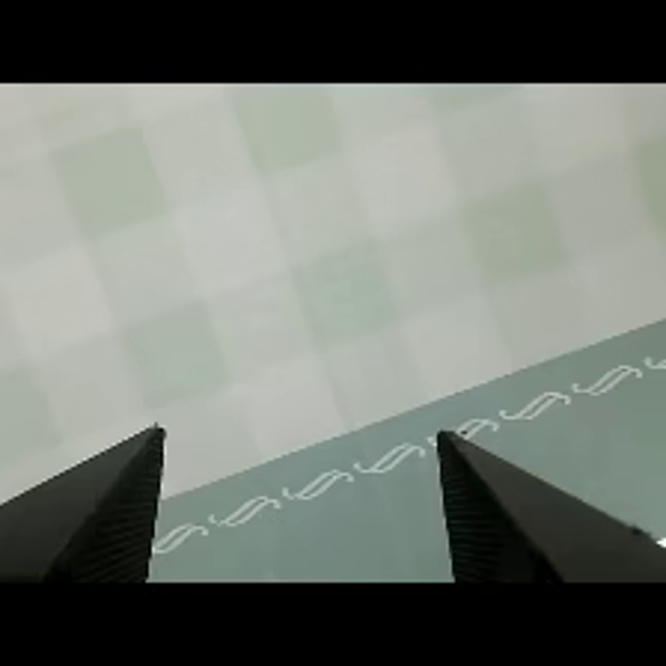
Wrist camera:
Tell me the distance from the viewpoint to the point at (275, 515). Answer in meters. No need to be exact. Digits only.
0.32

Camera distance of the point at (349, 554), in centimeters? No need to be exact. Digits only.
33

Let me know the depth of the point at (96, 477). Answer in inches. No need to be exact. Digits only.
4

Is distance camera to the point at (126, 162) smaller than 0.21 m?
No.

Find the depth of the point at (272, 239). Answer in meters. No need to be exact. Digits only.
0.30

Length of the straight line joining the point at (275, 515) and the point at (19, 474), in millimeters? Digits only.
113

